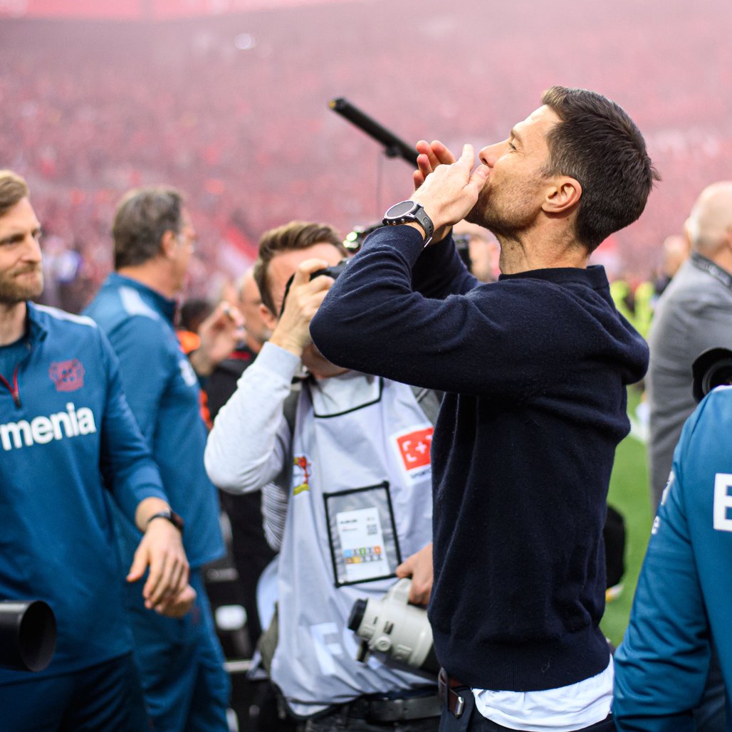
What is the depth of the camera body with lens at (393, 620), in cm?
171.2
